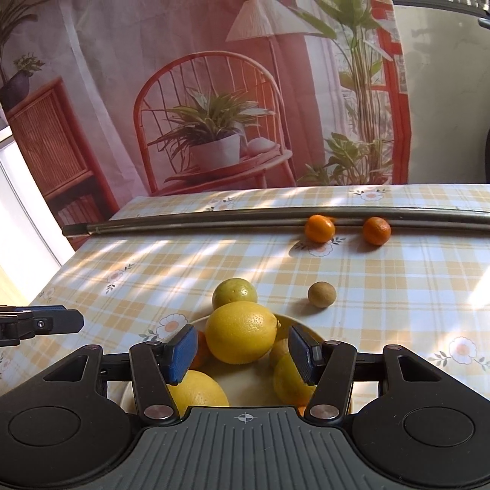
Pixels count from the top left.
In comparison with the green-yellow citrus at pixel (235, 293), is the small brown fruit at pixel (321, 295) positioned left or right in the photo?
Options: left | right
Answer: right
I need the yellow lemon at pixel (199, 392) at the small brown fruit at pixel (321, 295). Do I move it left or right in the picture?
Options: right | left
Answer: right
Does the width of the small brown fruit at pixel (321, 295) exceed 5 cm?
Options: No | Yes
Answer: No
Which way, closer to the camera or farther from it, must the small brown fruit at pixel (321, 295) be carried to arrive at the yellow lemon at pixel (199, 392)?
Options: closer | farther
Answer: closer
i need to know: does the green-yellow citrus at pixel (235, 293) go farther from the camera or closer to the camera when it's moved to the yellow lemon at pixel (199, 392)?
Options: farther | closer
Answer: closer
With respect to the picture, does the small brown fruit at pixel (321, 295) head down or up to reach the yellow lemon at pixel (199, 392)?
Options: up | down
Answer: down
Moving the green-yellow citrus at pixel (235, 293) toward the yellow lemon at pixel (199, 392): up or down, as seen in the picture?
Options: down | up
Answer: down
